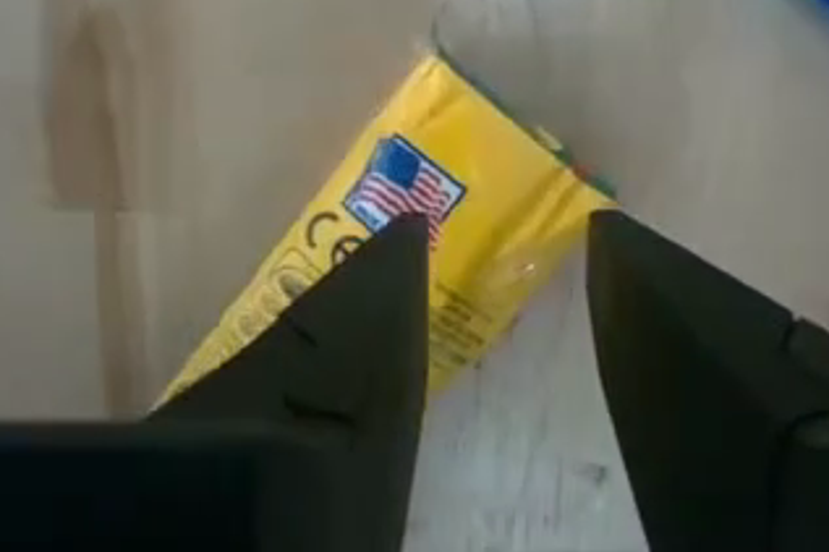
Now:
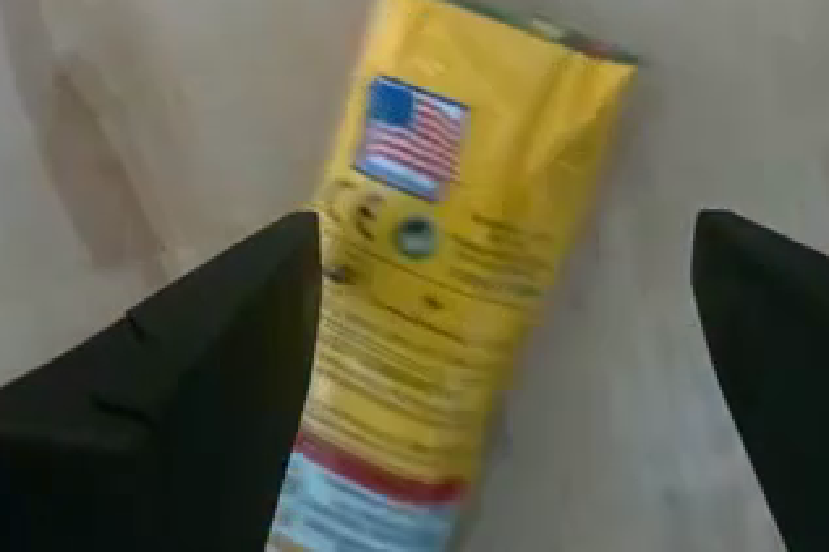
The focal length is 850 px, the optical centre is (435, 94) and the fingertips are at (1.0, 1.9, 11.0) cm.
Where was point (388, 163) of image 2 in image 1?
[377, 212]
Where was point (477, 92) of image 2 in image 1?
[475, 177]
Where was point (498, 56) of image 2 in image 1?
[502, 151]
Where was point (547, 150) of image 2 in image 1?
[514, 246]
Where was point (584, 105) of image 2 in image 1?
[557, 218]
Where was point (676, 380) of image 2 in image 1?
[535, 460]
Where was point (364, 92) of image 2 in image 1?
[375, 144]
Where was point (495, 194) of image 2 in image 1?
[460, 269]
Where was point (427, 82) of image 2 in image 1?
[436, 154]
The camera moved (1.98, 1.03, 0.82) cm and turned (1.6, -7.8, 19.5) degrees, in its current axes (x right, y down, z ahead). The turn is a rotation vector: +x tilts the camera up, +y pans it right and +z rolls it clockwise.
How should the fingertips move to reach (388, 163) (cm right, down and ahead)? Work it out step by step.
Same point in image 1: (377, 212)
Lens distortion: small
Corrected for the turn = (377, 212) rotated by (-1.6, 7.8, -19.5) degrees = (538, 229)
Disparity in x = 538 - 388 = 150 px
Pixels from centre = 538 - 435 = 103 px
Depth = (focal length * move right - pixels from centre * move ahead) / disparity = (850 * 1.98 - 103 * 0.82) / 150 = (1683 - 84.46) / 150 = 1598.54 / 150 = 10.7 cm
Right of the camera = (x - centre x) * depth / focal length = (388 - 435) * 10.7 / 850 = -0.6 cm
Down from the camera = (y - centre y) * depth / focal length = (163 - 94) * 10.7 / 850 = 0.9 cm
From the fingertips = (right, down, depth) - fingertips = (-0.6, 0.9, 10.7) - (1.0, 1.9, 11.0) = (-1.6, -1.0, -0.3) cm
Between the fingers? maybe
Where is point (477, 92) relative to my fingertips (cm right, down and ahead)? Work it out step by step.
Same point in image 1: (475, 177)
Lens distortion: small
Corrected for the turn = (475, 177) rotated by (-1.6, 7.8, -19.5) degrees = (621, 164)
Disparity in x = 621 - 477 = 144 px
Pixels from centre = 621 - 435 = 186 px
Depth = (focal length * move right - pixels from centre * move ahead) / disparity = (850 * 1.98 - 186 * 0.82) / 144 = (1683 - 152.52) / 144 = 1530.48 / 144 = 10.6 cm
Right of the camera = (x - centre x) * depth / focal length = (477 - 435) * 10.6 / 850 = 0.5 cm
Down from the camera = (y - centre y) * depth / focal length = (92 - 94) * 10.6 / 850 = 0.0 cm
From the fingertips = (right, down, depth) - fingertips = (0.5, 0.0, 10.6) - (1.0, 1.9, 11.0) = (-0.5, -1.9, -0.4) cm
Between the fingers? no
